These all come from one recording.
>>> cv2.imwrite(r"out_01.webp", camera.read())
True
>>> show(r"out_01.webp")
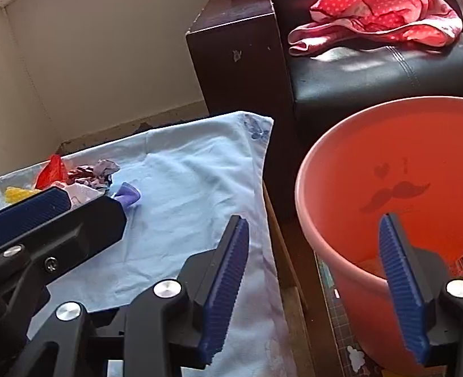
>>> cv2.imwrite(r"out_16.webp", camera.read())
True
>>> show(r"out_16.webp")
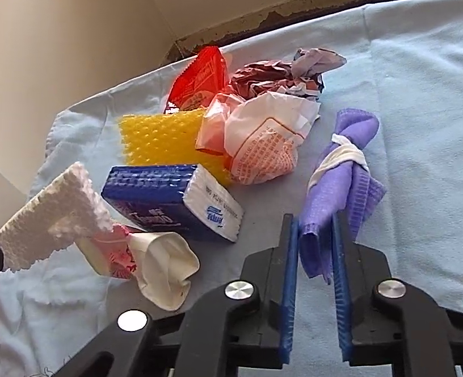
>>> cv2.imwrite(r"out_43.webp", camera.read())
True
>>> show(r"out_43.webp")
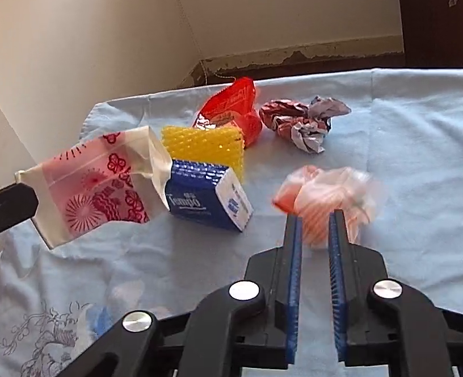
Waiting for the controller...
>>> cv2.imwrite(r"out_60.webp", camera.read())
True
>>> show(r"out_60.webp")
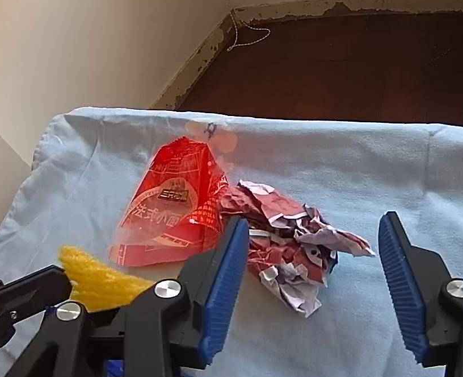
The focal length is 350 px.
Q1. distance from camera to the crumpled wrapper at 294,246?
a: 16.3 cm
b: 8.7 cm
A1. a

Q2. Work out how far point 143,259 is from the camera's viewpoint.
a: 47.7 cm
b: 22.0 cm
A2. b

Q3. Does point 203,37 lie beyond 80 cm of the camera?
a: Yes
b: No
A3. a

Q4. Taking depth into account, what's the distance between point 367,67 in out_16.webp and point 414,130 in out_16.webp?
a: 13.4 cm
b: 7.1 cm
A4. b

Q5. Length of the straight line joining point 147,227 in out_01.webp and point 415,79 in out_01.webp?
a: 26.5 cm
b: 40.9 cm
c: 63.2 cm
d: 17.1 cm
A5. c

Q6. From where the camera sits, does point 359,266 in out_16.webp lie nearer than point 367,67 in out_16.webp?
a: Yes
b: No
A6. a

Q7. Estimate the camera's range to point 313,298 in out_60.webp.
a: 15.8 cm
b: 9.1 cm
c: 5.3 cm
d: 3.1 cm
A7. a

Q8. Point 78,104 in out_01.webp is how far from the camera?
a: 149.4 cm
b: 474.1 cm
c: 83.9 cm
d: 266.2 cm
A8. a

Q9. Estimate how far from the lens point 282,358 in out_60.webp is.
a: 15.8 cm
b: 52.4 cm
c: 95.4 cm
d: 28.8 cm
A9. a

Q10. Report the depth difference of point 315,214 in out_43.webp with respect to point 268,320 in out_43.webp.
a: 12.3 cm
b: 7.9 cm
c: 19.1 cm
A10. a

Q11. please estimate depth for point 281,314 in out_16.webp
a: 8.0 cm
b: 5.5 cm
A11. a

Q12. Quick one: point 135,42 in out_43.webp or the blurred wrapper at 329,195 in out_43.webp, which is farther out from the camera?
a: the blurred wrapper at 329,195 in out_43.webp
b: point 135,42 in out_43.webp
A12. b

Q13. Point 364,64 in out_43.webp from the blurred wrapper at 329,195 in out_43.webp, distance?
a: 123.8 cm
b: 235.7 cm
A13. a

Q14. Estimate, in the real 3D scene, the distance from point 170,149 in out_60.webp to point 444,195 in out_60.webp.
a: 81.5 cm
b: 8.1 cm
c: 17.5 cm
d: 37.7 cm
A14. c

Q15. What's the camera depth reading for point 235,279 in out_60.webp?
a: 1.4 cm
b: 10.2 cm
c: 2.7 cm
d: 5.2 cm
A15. b

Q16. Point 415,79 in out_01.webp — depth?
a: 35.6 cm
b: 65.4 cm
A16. b

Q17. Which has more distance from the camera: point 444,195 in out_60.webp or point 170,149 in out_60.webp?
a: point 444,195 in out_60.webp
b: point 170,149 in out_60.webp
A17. b

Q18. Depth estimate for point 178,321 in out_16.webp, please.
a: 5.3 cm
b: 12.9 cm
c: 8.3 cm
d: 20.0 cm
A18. c

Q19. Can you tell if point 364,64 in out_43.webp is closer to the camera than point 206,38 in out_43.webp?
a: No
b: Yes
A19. b

